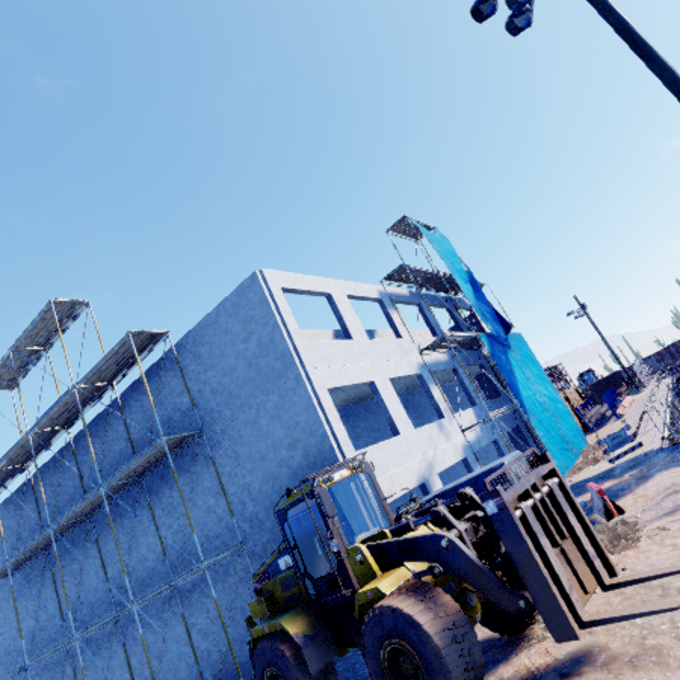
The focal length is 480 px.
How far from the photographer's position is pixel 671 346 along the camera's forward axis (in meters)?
57.8

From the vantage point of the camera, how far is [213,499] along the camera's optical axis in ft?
60.0

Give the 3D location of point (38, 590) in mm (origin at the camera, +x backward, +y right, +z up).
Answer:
(-25579, -14114, -11733)

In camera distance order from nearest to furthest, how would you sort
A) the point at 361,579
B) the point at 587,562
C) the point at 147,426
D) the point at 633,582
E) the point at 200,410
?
the point at 633,582 < the point at 587,562 < the point at 361,579 < the point at 200,410 < the point at 147,426

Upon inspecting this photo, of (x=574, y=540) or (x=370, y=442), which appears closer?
(x=574, y=540)

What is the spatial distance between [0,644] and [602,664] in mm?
31247

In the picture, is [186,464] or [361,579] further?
[186,464]

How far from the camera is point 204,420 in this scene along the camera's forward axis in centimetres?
1858

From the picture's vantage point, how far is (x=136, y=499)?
21003 millimetres

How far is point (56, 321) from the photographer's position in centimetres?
2060

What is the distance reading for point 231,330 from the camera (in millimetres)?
17715

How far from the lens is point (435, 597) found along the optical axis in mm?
8016

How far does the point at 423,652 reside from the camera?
294 inches

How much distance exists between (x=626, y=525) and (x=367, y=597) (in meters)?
7.35

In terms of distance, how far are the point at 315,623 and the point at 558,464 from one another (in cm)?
1645

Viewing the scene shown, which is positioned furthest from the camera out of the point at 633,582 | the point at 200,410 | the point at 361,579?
the point at 200,410

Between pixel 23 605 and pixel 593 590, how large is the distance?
2833 centimetres

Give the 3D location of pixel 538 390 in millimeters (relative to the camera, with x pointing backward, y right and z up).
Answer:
(-27187, 11511, -2890)

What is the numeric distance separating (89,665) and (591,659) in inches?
902

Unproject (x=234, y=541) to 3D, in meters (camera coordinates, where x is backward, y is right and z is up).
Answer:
(-17.65, -3.48, -6.84)

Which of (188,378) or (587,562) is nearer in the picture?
(587,562)

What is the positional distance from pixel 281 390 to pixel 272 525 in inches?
172

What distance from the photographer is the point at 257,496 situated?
1700 cm
